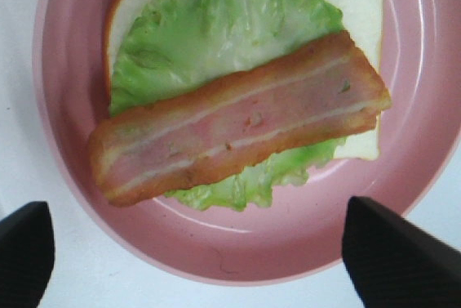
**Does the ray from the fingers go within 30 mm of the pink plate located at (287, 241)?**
no

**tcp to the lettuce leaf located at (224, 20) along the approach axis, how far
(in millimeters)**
Close to 67 mm.

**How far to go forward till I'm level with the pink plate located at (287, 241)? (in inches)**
Roughly 3.2 in ahead of the tips.

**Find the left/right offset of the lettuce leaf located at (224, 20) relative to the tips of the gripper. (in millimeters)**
12 mm right.

